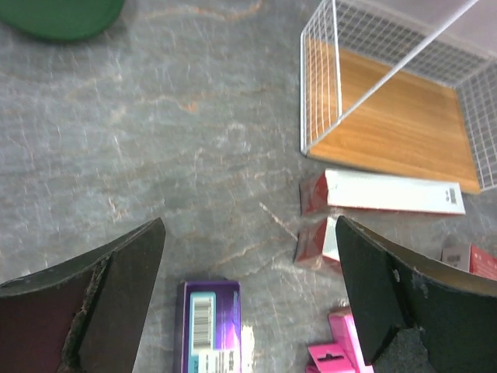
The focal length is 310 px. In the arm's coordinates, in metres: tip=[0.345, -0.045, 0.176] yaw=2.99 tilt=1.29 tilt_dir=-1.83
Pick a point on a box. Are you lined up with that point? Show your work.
Box: at (344, 188)
Where the gripper would land if lowered straight down: (195, 268)
Gap right in the image ≈ 0.135 m
Gap up in the image ≈ 0.075 m
Image right, in the arm's axes = (cos(yaw), sin(yaw)) = (cos(2.99), sin(2.99)) = (-0.989, 0.151)
Image up, in the arm's axes = (-sin(yaw), cos(yaw)) = (-0.151, -0.989)
Move = gap right · image right + gap up · image up = 0.135 · (-0.989, 0.151) + 0.075 · (-0.151, -0.989) = (-0.145, -0.054) m
Goal = tip + move = (0.345, -0.045) + (-0.145, -0.054) = (0.200, -0.099) m
Length of the move = √((-0.145)² + (-0.054)²) = 0.155 m
Lined up (within 0.02 m)? 0.155 ≥ 0.02, so no
